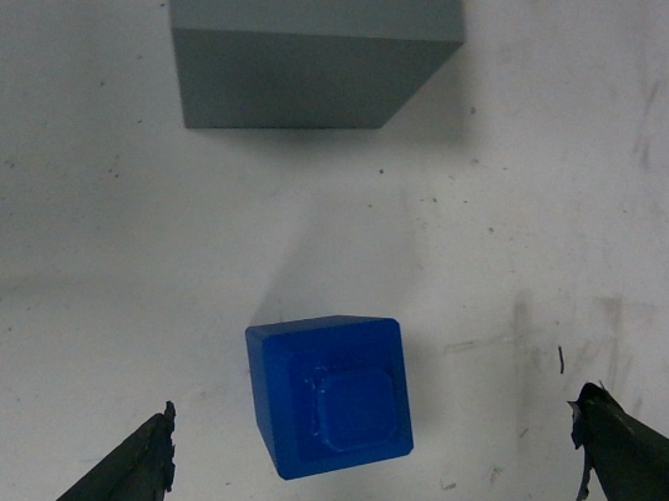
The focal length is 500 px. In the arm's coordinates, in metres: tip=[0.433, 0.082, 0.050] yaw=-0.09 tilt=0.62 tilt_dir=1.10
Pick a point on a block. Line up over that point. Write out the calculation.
Block: pixel (260, 62)
Where the gripper would land: (300, 387)
Error right in the picture ≈ -0.012 m
Error up in the picture ≈ 0.102 m
Picture right, in the arm's axes = (cos(yaw), sin(yaw)) = (cos(-0.09), sin(-0.09)) = (0.996, -0.090)
Picture up, in the arm's axes = (-sin(yaw), cos(yaw)) = (0.090, 0.996)
Move = error right × picture right + error up × picture up = -0.012 × (0.996, -0.090) + 0.102 × (0.090, 0.996) = (-0.003, 0.103) m
Target = tip + move = (0.433, 0.082) + (-0.003, 0.103) = (0.430, 0.185) m
Distance to move = √((-0.003)² + 0.103²) = 0.103 m
Lined up to begin with (within 0.02 m)? 0.103 ≥ 0.02, so no
